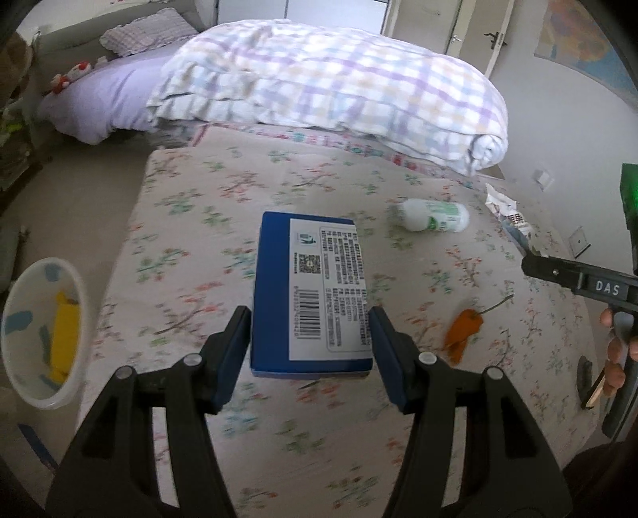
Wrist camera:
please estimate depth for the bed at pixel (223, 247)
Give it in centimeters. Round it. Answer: approx. 22 centimeters
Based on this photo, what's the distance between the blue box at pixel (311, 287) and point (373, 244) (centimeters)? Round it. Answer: approx. 15 centimeters
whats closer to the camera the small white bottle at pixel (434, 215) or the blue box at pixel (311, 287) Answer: the blue box
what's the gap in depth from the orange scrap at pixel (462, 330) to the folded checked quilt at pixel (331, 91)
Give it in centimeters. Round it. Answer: approx. 12 centimeters
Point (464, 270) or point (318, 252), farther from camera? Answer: point (464, 270)
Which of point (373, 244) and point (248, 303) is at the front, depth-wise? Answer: point (248, 303)
